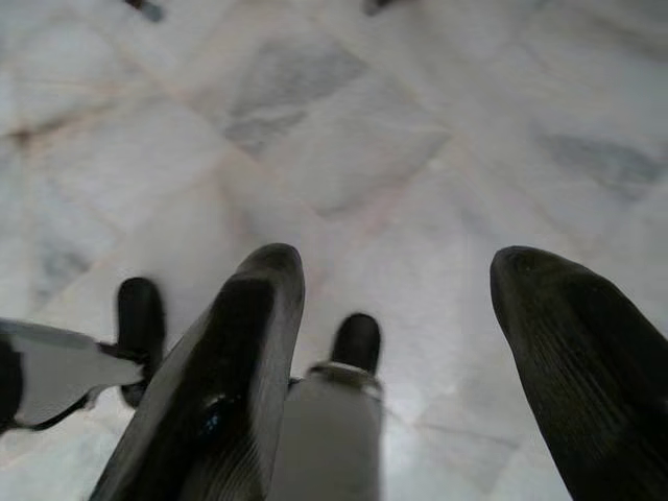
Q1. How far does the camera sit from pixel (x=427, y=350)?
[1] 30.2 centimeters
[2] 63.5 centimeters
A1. 2

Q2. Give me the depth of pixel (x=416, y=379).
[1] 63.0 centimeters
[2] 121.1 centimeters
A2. 1

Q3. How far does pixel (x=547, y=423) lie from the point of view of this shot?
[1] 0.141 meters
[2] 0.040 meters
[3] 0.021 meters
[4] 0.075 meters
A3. 4

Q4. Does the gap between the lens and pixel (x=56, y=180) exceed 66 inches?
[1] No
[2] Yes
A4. 1

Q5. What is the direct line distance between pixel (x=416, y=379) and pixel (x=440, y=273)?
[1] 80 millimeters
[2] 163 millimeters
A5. 2

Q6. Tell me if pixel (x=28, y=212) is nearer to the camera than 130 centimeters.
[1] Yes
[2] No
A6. 1

